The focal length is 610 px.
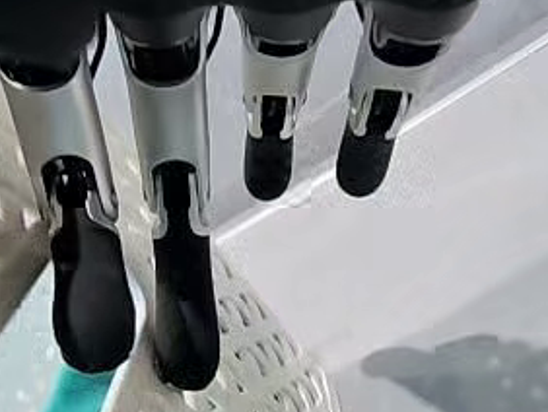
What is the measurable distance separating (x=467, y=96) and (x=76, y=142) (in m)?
0.310

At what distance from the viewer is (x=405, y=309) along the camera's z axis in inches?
10.31

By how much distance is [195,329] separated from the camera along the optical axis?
0.343 feet

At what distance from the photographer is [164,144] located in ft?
0.389

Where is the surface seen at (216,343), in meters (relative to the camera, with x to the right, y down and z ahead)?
(-0.010, 0.024, 0.106)

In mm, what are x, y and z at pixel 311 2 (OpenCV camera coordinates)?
(4, -24, 81)

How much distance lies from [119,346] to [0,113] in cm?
5.9

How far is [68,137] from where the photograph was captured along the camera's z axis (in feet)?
0.332

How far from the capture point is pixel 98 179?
0.104m

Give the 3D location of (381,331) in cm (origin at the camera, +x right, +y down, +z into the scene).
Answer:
(4.6, 5.4, 26.1)

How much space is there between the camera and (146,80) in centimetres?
10.6

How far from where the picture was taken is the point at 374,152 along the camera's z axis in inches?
6.55

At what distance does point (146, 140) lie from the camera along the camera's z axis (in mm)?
119

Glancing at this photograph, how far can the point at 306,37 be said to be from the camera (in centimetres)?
12.4
